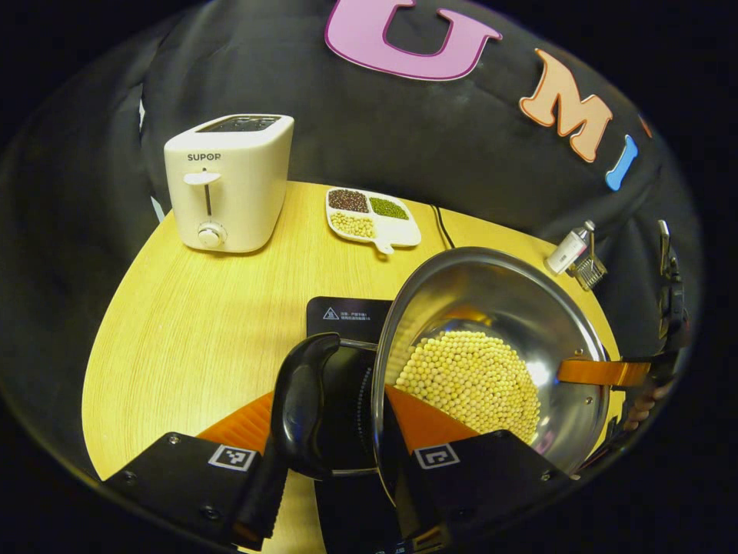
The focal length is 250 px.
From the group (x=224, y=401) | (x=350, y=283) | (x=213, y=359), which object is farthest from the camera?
(x=350, y=283)

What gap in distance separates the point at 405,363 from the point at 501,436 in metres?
0.121

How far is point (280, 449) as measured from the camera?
68 mm

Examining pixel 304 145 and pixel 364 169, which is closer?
pixel 304 145

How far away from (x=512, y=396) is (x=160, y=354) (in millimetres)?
334

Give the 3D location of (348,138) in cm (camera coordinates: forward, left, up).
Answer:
(38.3, 2.8, 28.8)

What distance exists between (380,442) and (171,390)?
182 mm

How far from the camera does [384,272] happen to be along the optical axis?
322 millimetres

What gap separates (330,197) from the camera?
39.5 centimetres

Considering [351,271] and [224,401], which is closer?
[224,401]

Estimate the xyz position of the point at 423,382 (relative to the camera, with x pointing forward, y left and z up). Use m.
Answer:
(0.172, -0.045, -0.092)

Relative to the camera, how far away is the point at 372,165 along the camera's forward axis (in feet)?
1.445

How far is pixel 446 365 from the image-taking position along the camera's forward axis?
189mm

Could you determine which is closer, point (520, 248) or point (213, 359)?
point (213, 359)

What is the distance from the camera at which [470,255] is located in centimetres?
18.3

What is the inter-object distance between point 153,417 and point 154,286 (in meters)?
0.158

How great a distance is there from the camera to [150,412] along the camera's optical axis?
0.363 feet

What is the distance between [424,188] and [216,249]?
433mm

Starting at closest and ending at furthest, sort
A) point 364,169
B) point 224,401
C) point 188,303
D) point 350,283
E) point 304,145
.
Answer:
point 224,401 → point 188,303 → point 350,283 → point 304,145 → point 364,169

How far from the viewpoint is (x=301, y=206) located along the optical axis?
37.5 cm

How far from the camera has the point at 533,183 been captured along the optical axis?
485 mm

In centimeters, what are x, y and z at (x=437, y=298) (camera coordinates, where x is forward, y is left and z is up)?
(19.0, -5.4, -1.9)

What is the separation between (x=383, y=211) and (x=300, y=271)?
20.9cm
